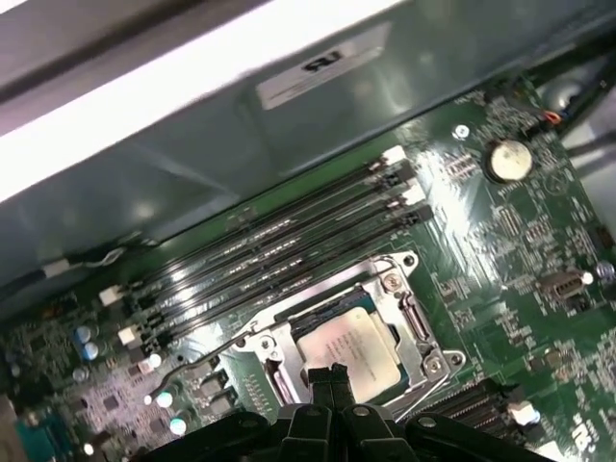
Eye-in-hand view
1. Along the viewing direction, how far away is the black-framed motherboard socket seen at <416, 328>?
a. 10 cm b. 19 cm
b
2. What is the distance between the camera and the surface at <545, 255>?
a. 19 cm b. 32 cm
a
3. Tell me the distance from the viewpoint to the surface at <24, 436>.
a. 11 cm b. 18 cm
b
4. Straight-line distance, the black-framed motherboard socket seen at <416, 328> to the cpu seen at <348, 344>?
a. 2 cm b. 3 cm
b
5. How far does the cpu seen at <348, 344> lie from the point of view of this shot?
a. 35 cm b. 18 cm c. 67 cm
b
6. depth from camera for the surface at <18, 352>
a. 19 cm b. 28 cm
a
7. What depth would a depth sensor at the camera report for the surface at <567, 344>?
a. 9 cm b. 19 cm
b
